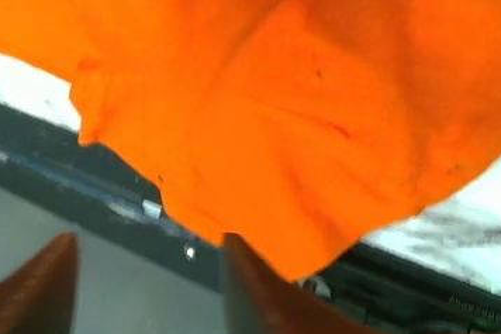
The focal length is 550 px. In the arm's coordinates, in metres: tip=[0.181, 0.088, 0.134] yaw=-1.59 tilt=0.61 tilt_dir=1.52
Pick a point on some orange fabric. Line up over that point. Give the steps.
Orange fabric: at (310, 27)
Where the gripper would land: (328, 33)
Error right in the image ≈ -0.008 m
Error up in the image ≈ 0.000 m
Image right, in the arm's axes = (cos(yaw), sin(yaw)) = (cos(-1.59), sin(-1.59)) = (-0.019, -1.000)
Image up, in the arm's axes = (-sin(yaw), cos(yaw)) = (1.000, -0.019)
Move = error right * image right + error up * image up = -0.008 * (-0.019, -1.000) + 0.000 * (1.000, -0.019) = (0.000, 0.008) m
New position = tip + move = (0.181, 0.088) + (0.000, 0.008) = (0.181, 0.096) m
Distance to move = sqrt(0.000^2 + 0.008^2) = 0.008 m
Lined up before moving (within 0.02 m)? 0.008 < 0.02, so yes
